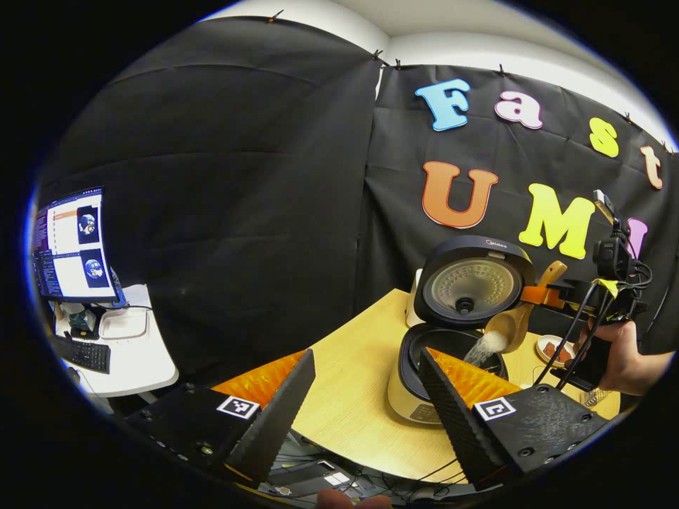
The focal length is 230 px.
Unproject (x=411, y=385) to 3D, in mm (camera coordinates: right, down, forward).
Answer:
(104, 236, 287)

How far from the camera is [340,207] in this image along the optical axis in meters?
0.92

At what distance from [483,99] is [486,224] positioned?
65.0cm

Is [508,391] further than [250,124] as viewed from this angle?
No

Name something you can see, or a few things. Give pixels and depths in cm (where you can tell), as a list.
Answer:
- pale wooden spoon [517,316]
- cream rice cooker [414,384]: 28.8 cm
- light wooden desk [349,396]: 37.5 cm

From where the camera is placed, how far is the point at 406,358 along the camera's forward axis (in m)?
0.34

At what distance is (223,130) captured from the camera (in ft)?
1.72

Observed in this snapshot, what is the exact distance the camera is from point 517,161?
606 mm

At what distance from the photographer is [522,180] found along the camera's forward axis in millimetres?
615

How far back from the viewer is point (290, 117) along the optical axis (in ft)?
2.12

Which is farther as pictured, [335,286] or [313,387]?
[335,286]

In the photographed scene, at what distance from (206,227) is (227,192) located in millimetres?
138

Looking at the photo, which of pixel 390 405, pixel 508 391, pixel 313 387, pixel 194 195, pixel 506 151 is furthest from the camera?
pixel 506 151

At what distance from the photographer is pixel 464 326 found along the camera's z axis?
0.40 m

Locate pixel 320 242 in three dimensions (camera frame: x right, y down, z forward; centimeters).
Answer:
(-7.7, -5.7, 91.7)

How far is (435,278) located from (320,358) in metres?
0.34

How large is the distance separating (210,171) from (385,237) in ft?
2.51

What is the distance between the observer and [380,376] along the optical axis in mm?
434
